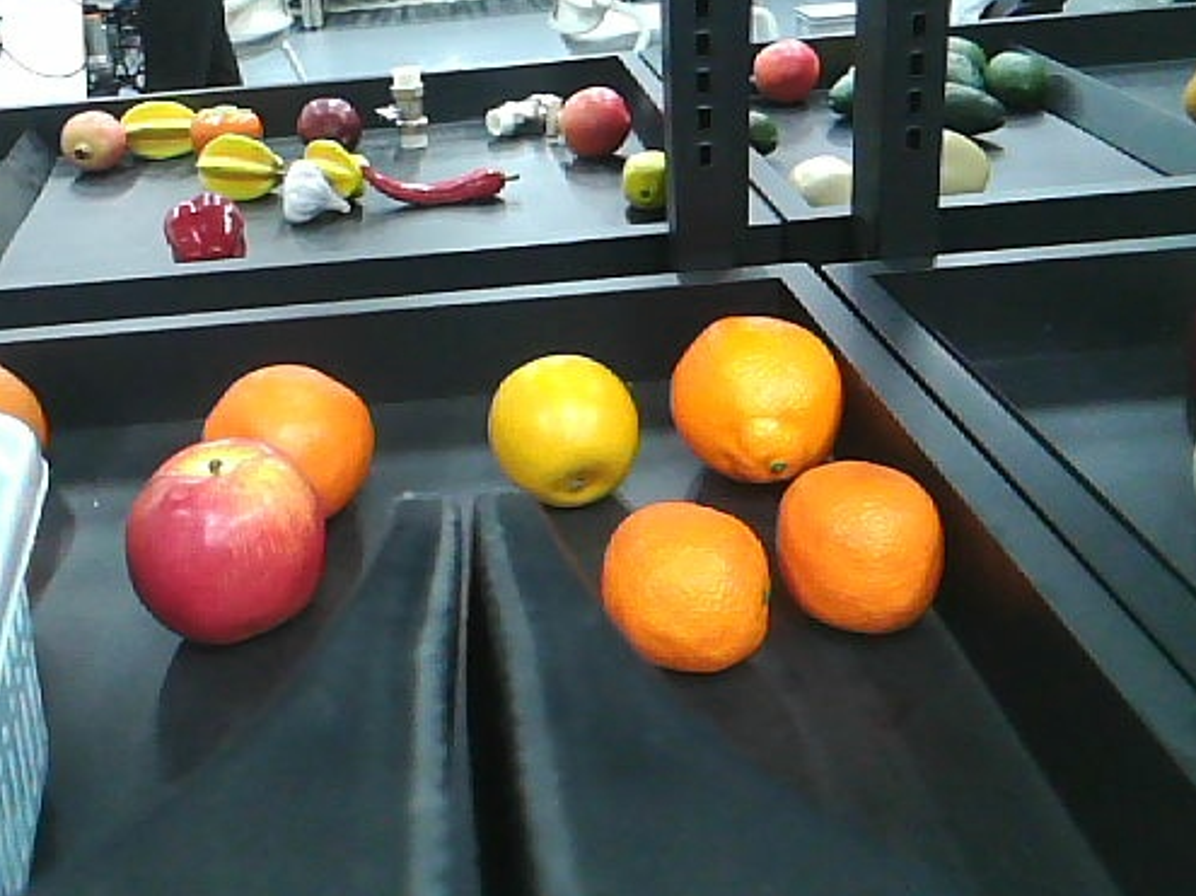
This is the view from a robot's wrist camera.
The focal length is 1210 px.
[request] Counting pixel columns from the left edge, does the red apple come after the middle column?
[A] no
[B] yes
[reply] A
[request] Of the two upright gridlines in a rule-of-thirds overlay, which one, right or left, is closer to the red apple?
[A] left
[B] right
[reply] A
